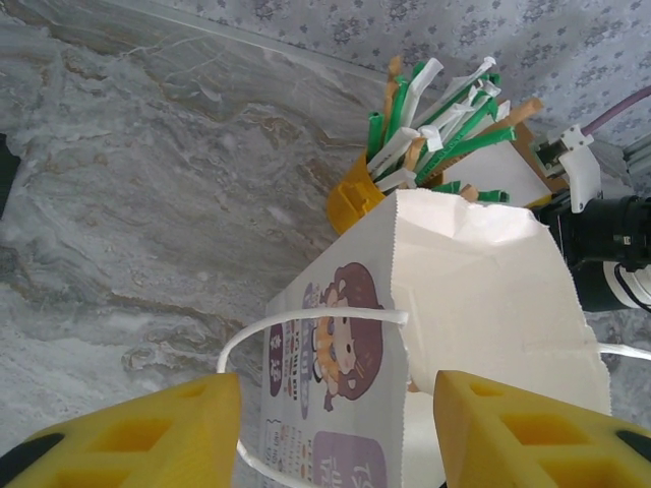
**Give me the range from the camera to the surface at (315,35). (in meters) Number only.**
0.583

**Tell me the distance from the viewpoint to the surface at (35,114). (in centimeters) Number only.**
41.5

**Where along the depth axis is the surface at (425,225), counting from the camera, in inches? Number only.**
8.8

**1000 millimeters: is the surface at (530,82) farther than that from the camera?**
nope

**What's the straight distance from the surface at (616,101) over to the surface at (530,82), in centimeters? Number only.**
17.9

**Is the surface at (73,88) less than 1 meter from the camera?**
yep

